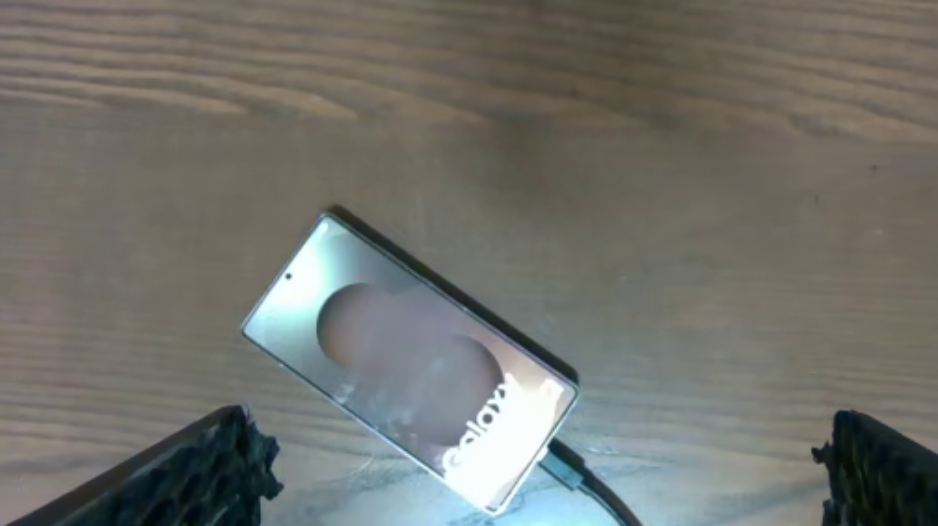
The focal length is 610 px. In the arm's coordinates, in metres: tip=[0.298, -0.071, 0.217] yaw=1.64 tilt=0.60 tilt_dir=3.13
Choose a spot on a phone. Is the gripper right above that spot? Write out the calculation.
Phone: pixel (425, 365)
Spot straight below the gripper: (533, 358)
Error right in the image ≈ -0.055 m
Error up in the image ≈ -0.004 m
Image right, in the arm's axes = (cos(yaw), sin(yaw)) = (cos(1.64), sin(1.64)) = (-0.069, 0.998)
Image up, in the arm's axes = (-sin(yaw), cos(yaw)) = (-0.998, -0.069)
Move = error right × image right + error up × image up = -0.055 × (-0.069, 0.998) + (-0.004) × (-0.998, -0.069) = (0.008, -0.055) m
New position = tip + move = (0.298, -0.071) + (0.008, -0.055) = (0.306, -0.126) m
Distance to move = √(0.008² + (-0.055)²) = 0.056 m
Lined up (within 0.02 m)? 0.056 ≥ 0.02, so no
